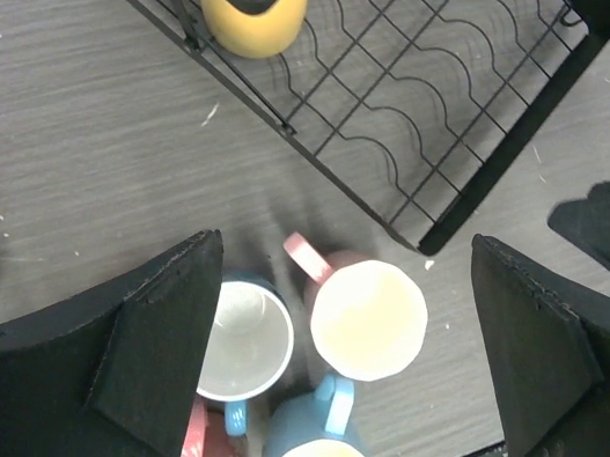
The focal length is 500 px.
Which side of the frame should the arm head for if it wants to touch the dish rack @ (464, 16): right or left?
right
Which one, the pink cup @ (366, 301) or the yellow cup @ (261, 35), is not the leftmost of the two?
the pink cup
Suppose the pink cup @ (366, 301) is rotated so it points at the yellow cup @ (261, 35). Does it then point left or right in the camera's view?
left
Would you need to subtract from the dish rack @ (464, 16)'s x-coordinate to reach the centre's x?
yes
